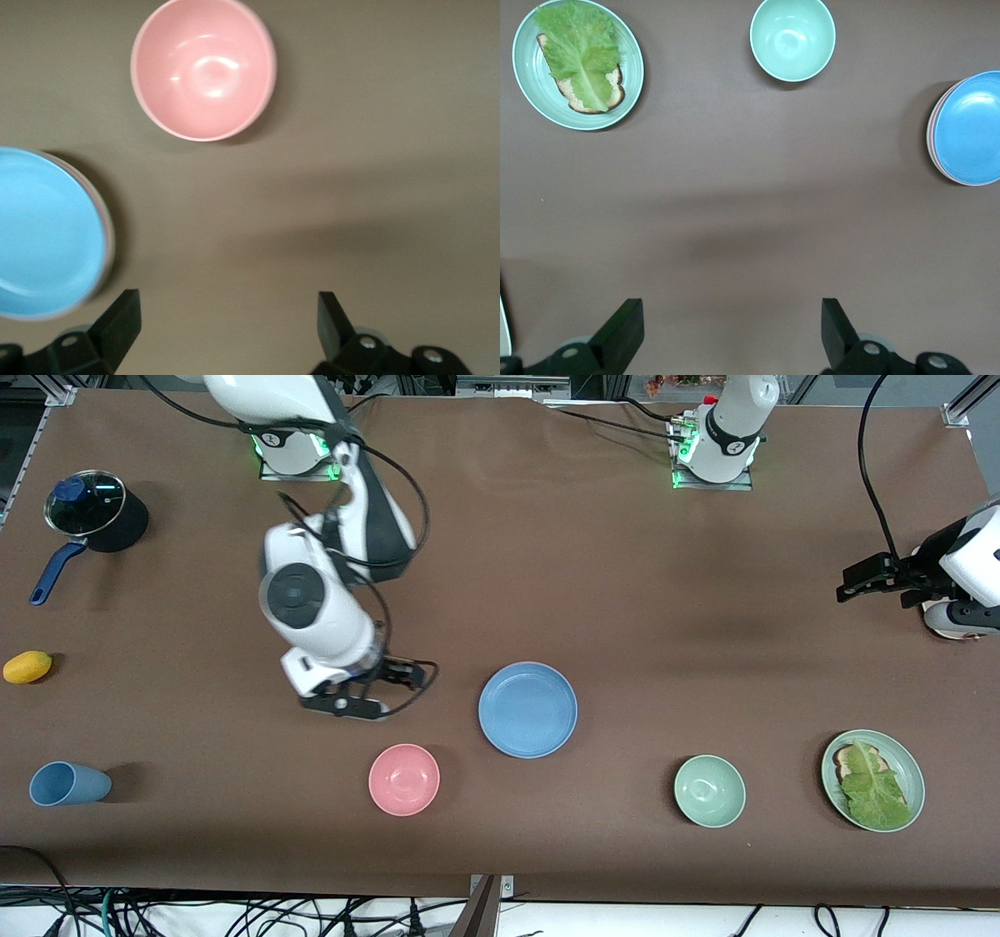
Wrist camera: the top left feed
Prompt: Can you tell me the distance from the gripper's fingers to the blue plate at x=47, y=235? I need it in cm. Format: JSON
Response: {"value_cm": 31.3}

